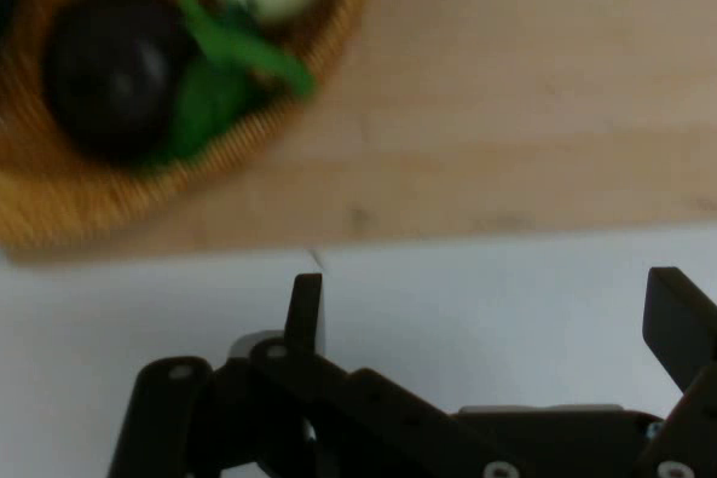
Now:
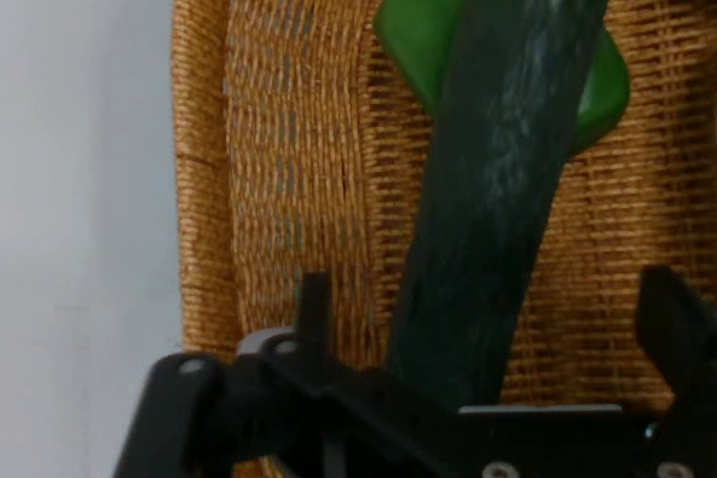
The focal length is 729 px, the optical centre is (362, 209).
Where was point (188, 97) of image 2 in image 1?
out of view
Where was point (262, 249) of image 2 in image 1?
out of view
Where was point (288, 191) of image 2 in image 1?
out of view
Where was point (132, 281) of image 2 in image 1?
out of view
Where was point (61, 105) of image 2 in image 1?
out of view
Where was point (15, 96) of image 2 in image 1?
out of view
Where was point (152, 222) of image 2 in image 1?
out of view
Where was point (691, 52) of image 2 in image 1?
out of view
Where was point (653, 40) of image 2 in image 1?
out of view
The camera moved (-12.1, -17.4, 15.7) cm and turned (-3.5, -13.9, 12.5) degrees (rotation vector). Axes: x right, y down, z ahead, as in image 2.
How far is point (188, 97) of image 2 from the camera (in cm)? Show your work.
Same point in image 1: out of view, so can't triangulate
Estimated depth: about 26.6 cm
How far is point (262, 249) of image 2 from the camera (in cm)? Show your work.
Same point in image 1: out of view, so can't triangulate
Estimated depth: about 28.5 cm
